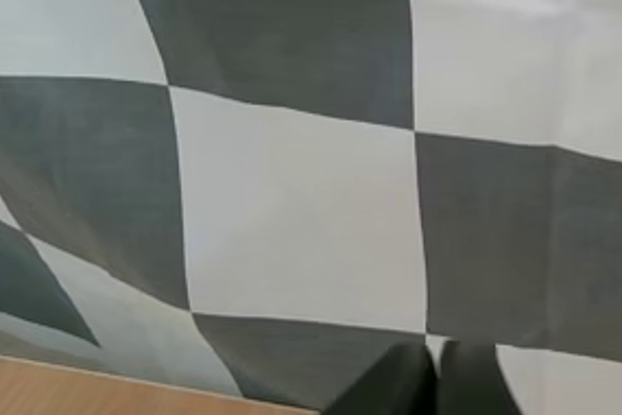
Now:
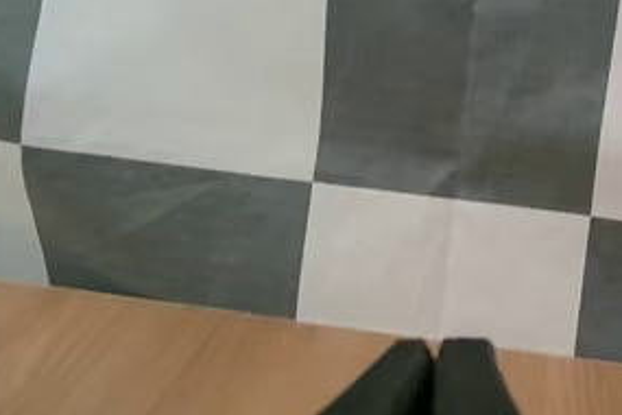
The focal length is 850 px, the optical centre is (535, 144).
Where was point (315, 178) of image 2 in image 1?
[427, 331]
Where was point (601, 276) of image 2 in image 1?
out of view
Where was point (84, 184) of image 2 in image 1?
[244, 331]
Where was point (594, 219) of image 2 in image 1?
out of view
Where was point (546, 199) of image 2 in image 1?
out of view
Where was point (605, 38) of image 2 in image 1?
out of view
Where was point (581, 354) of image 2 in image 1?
out of view
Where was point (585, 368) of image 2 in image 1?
out of view
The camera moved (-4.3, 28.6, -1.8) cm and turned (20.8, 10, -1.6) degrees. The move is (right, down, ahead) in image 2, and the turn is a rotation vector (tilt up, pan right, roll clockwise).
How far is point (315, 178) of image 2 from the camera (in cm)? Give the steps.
Same point in image 1: (427, 331)
Lens distortion: small
With the camera's turn undone = (427, 331) rotated by (-20.8, -10, 1.6) degrees = (225, 713)
Shift in y = 713 - 178 = 535 px
Pixels from centre = 713 - 144 = 569 px
Depth = (focal length * move down - pixels from centre * move ahead) / shift = (850 * 28.6 - 569 * (-1.8)) / 535 = (24310 - (-1024.2)) / 535 = 25334.2 / 535 = 47.4 cm
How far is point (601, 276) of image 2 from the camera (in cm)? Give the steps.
Same point in image 1: out of view, so can't triangulate
Depth by eye ~ 47.3 cm
